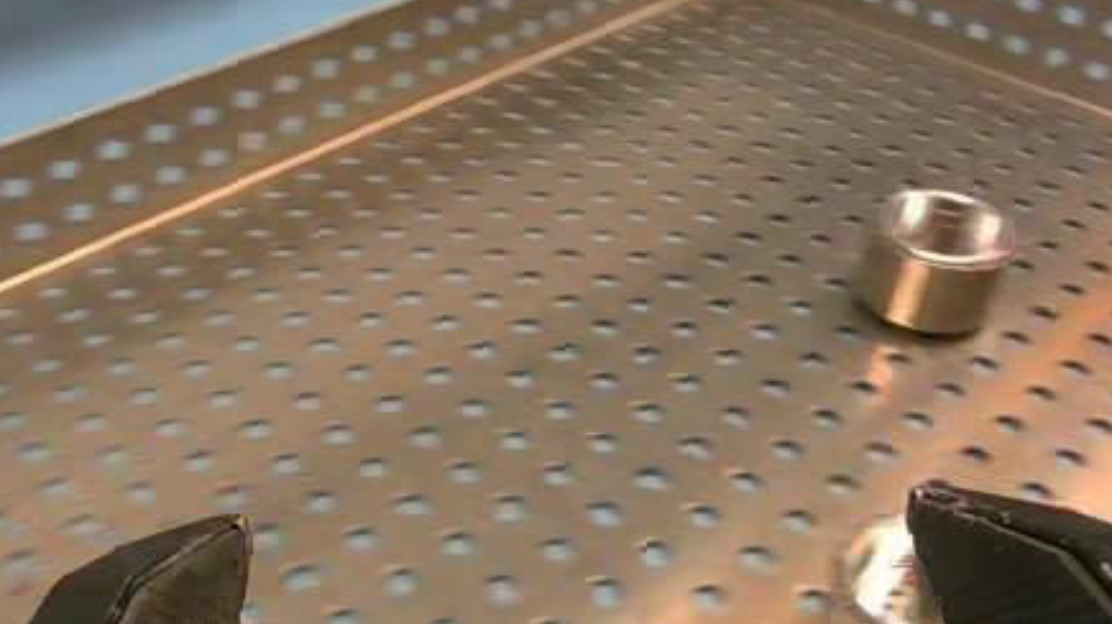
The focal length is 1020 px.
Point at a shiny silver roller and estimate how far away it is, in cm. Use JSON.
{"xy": [939, 249], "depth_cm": 27.5}
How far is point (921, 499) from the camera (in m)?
0.11
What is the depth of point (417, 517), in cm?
22.7
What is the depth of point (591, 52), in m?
0.38
